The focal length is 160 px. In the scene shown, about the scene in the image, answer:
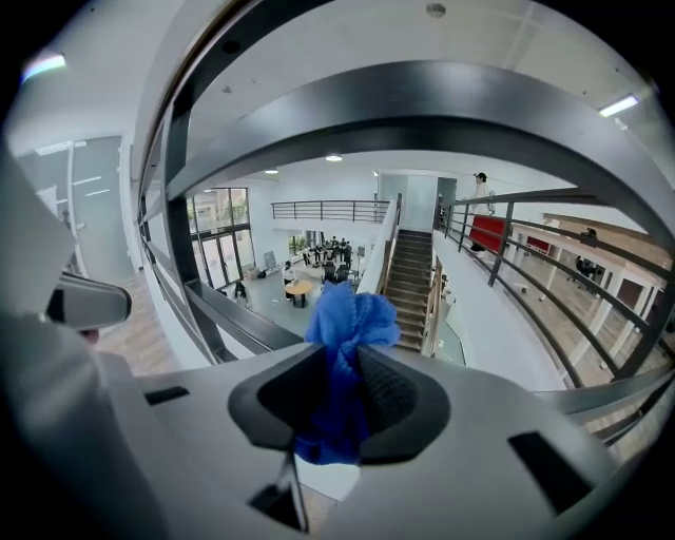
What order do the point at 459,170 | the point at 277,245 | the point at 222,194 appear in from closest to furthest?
the point at 459,170 < the point at 222,194 < the point at 277,245

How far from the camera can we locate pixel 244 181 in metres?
6.301

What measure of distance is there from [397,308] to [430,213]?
491.4 centimetres

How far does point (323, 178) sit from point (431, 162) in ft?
14.487

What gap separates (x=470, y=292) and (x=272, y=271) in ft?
27.996

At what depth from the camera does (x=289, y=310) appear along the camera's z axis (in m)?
5.432

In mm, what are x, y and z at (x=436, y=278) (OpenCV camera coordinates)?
(2478, 339, 3691)

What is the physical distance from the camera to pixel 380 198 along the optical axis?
22.789 ft

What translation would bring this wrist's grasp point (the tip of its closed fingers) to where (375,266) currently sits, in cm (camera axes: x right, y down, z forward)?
(78.4, -4.0, 317.8)

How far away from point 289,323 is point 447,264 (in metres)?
4.657

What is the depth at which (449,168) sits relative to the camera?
4256 mm

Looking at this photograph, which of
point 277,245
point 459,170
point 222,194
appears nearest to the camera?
point 459,170

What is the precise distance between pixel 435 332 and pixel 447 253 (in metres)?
1.612

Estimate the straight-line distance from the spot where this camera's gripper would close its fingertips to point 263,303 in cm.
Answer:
653.4

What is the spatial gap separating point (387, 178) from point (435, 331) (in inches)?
264.50

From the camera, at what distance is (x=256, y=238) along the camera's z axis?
7.638m

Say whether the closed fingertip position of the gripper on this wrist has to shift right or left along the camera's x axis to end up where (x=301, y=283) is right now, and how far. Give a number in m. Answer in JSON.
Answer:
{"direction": "left", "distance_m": 1.381}

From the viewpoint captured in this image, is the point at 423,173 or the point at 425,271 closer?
the point at 425,271

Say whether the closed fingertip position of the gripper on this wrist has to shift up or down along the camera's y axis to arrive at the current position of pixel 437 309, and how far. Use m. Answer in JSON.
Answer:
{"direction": "down", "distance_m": 0.891}

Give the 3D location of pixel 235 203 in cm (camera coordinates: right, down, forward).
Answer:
(-480.7, -292.2, 638.6)

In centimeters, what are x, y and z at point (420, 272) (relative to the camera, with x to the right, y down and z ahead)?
(237.9, 20.3, 436.0)

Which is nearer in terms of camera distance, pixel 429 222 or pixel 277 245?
pixel 429 222

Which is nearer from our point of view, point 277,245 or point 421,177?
point 421,177

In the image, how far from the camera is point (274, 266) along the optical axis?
873.7 centimetres

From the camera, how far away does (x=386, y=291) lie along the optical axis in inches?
168.89

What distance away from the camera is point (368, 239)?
6.268 metres

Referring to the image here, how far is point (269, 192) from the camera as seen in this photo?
7602mm
